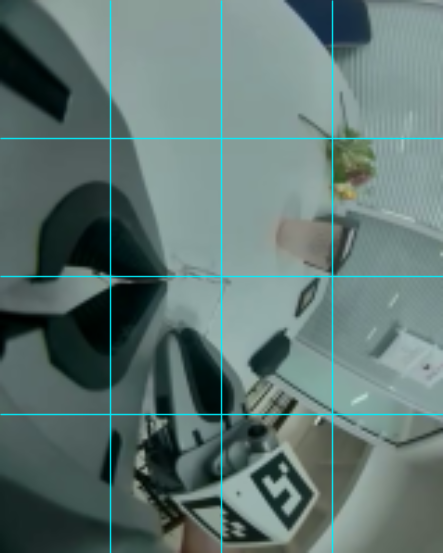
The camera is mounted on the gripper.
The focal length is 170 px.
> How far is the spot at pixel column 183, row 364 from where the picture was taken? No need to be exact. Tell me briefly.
The depth is 136 millimetres.
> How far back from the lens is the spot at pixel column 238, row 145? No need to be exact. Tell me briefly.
Somewhere near 159 millimetres.
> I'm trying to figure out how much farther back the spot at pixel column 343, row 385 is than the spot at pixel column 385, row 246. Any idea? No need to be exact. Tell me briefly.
About 584 millimetres.
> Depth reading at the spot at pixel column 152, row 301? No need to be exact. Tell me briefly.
90 millimetres.
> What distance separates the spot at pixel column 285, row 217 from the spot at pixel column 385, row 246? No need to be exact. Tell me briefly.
691 millimetres or so.
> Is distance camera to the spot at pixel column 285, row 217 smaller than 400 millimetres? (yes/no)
Yes
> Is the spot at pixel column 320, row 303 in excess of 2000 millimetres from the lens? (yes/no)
No
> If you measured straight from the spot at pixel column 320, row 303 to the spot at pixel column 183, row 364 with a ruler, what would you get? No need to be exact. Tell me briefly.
Estimated: 1068 millimetres.
